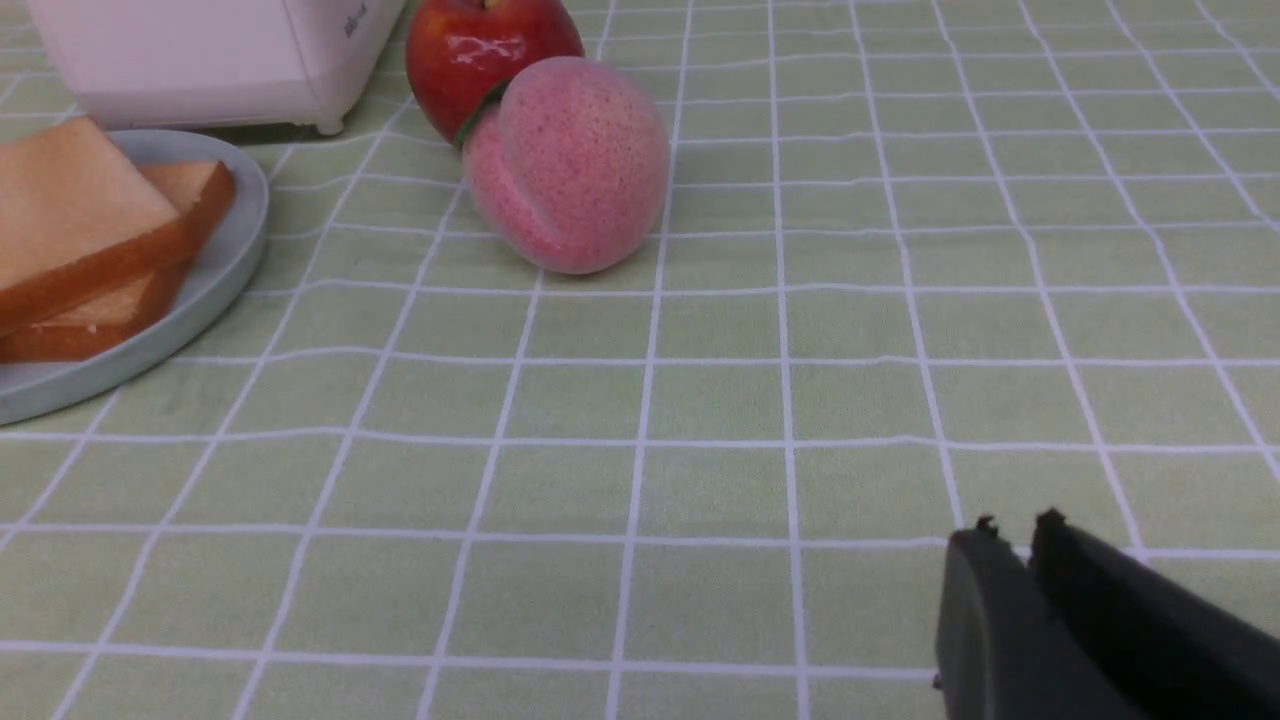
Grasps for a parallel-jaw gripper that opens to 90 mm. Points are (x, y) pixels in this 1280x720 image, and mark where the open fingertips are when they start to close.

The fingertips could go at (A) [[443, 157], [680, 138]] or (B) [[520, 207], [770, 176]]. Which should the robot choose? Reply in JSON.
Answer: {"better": "A", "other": "slips"}

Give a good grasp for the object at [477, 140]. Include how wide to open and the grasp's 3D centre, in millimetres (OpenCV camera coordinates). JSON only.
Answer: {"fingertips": [[444, 172], [680, 134]], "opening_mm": 90, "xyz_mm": [-36, -84, 342]}

